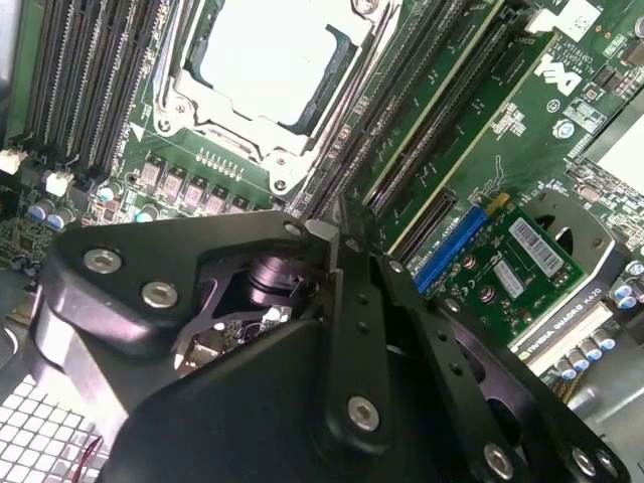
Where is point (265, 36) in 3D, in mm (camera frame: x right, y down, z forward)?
(-21, -75, 147)

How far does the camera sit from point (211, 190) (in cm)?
18.6

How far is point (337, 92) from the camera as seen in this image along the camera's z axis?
6.28 inches

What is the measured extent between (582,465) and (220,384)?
0.243ft

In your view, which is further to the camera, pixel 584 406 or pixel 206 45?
pixel 584 406

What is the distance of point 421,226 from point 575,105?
0.263ft

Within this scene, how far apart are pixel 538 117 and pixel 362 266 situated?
0.359 feet

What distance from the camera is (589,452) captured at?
0.09 metres

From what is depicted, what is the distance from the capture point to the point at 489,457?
0.218ft

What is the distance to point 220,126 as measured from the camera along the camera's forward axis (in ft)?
0.55

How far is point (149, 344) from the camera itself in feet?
0.23

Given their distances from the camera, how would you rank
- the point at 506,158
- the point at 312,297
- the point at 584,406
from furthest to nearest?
the point at 584,406
the point at 506,158
the point at 312,297

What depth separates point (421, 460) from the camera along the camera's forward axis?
68 millimetres

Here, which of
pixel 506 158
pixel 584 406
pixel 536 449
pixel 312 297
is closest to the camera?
pixel 536 449

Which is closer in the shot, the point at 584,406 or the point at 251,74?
the point at 251,74

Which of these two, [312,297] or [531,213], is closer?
[312,297]

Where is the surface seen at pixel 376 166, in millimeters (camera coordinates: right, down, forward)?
(25, -32, 175)

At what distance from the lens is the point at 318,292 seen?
0.356 ft

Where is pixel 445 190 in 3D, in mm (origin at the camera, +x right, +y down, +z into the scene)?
(56, -22, 180)

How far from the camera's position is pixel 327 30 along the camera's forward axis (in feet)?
0.48

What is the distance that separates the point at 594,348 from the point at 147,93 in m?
0.26

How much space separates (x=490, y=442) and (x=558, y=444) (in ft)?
0.08
